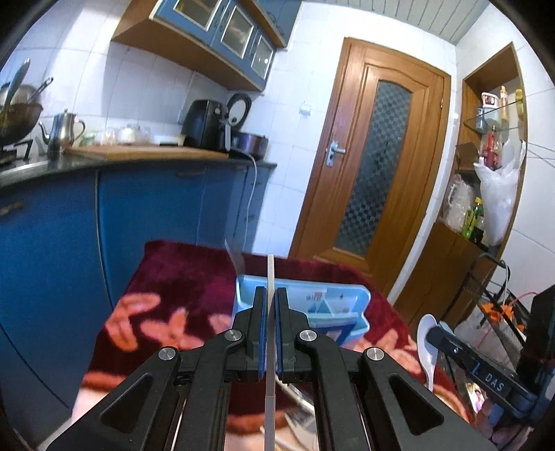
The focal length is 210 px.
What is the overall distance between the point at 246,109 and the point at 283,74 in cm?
39.6

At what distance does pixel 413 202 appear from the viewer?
1.23 meters

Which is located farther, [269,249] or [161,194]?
[269,249]

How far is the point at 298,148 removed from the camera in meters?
1.40

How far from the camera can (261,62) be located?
1100 millimetres

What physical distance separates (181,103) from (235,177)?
0.63 metres

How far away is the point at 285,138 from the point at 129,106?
104.4 cm

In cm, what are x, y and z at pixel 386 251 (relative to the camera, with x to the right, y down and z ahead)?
(82.2, 10.1, 139.2)

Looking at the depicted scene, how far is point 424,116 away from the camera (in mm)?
1021

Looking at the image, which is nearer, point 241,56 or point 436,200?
point 241,56

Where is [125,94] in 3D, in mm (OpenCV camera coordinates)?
(-704, -681, 662)

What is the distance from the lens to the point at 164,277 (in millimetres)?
372

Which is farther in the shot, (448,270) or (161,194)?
(448,270)

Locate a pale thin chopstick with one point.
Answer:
(270, 274)

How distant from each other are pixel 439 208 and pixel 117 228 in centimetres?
167.1

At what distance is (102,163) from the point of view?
347 millimetres

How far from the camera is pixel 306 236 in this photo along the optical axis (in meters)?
1.53

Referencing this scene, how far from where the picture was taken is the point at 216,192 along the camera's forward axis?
933mm
